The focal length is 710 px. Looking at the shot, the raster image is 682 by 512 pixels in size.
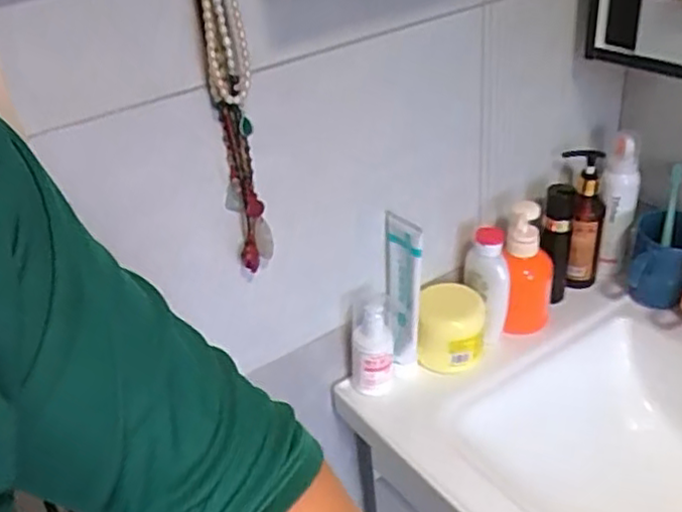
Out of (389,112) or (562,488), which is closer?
(389,112)

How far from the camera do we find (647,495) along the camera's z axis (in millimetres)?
787

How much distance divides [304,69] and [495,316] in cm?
39.8

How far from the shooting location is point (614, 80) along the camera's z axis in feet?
2.732

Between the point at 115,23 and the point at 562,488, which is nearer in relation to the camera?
the point at 115,23

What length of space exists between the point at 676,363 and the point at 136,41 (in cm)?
67.2

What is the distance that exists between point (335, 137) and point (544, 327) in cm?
38.7

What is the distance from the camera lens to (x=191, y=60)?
0.559 meters

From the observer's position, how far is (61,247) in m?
0.249

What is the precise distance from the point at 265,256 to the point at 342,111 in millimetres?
155

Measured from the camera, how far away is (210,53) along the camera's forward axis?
0.554 metres

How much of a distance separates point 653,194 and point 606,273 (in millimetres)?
134

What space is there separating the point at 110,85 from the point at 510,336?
0.566 metres

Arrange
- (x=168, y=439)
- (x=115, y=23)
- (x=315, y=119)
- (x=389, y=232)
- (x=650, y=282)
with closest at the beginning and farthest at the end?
(x=168, y=439) → (x=115, y=23) → (x=315, y=119) → (x=389, y=232) → (x=650, y=282)

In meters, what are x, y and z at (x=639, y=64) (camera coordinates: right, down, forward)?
(0.315, -0.202, 0.746)

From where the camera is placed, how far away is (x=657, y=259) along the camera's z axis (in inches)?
33.14

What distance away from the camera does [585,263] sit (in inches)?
36.89

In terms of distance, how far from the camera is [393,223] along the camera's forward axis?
2.473ft

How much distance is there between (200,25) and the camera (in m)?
0.548

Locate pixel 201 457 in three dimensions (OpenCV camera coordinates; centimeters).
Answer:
(-5.7, 8.3, 29.2)

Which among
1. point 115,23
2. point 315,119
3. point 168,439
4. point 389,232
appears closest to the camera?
point 168,439

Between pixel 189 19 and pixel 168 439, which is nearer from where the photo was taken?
pixel 168 439

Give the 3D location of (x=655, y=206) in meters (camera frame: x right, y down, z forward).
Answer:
(0.392, -0.062, 0.882)
